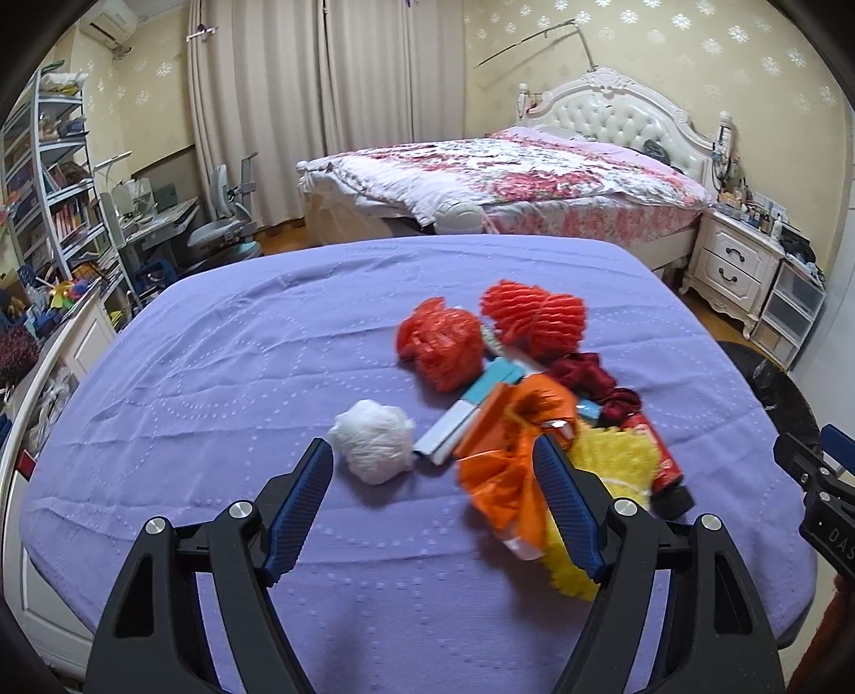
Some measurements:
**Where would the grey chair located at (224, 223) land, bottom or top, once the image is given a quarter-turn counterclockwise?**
Bottom.

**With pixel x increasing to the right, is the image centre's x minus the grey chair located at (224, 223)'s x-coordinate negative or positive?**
Positive.

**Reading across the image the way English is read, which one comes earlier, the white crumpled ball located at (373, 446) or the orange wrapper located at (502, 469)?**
The white crumpled ball.

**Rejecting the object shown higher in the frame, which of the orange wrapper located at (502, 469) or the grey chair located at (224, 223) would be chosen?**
The orange wrapper.

